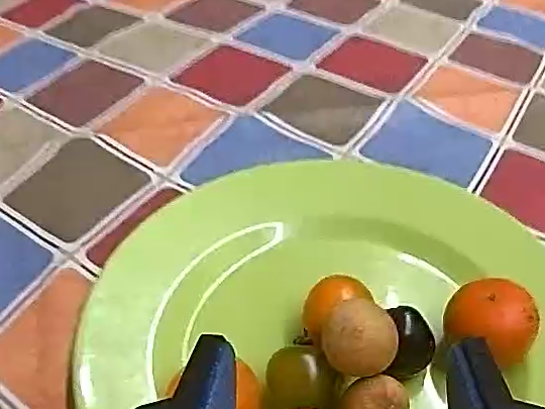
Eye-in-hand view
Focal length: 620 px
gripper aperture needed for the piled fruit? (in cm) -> ~3 centimetres.
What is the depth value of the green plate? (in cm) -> ~25 centimetres.
